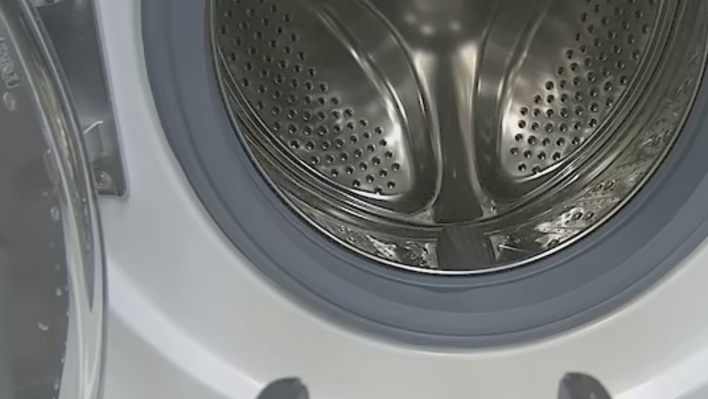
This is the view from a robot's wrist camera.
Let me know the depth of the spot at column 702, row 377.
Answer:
Approximately 38.4 centimeters
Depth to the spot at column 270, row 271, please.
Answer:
Approximately 40.6 centimeters
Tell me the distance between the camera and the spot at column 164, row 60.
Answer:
Approximately 35.3 centimeters
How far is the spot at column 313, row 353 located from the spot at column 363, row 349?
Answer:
Approximately 3.4 centimeters
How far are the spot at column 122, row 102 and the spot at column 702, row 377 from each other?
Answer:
Approximately 38.2 centimeters
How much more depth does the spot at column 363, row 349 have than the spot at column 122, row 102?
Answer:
Approximately 6.4 centimeters
